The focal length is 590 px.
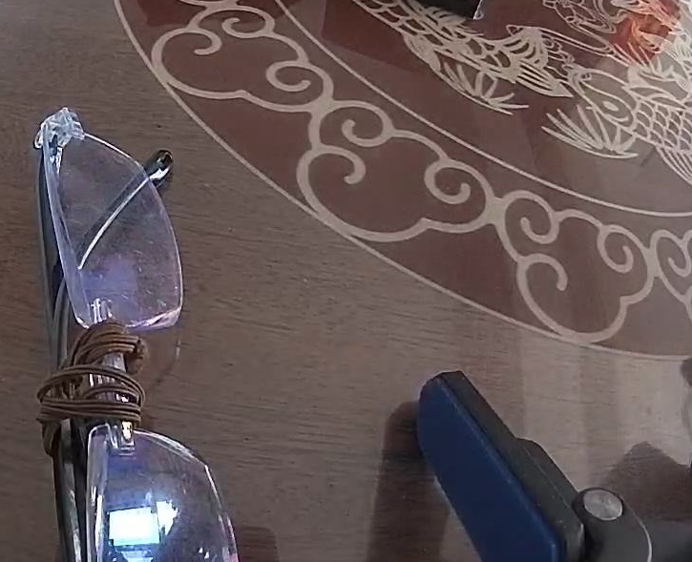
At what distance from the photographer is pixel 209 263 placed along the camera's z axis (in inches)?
5.19

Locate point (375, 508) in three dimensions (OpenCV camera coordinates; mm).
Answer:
(8, 46, 116)

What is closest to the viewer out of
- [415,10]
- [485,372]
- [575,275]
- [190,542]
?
[190,542]

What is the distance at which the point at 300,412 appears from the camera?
0.121 metres

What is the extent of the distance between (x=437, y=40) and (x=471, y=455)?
0.492 ft

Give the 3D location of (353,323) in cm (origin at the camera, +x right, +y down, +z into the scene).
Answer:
(0.2, 1.0, 13.4)

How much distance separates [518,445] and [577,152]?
4.89 inches

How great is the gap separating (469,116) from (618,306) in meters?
0.073

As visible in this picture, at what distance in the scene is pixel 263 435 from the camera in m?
0.117

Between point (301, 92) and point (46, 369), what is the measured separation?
0.106 meters

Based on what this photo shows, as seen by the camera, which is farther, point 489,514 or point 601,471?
point 601,471

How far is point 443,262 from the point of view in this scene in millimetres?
149

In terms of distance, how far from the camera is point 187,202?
0.138 meters

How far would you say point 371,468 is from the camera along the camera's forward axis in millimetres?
119

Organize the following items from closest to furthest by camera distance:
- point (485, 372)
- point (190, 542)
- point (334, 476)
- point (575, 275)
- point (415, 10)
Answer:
1. point (190, 542)
2. point (334, 476)
3. point (485, 372)
4. point (575, 275)
5. point (415, 10)

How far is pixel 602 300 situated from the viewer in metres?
0.157

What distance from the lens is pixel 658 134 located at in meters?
0.205

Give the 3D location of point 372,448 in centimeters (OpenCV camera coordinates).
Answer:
(0.7, 3.5, 12.1)

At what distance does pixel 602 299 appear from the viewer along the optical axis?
0.515 feet

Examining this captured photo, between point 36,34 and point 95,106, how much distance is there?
0.135 feet

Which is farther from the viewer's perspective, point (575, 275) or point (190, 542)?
point (575, 275)

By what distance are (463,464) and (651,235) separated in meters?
0.118
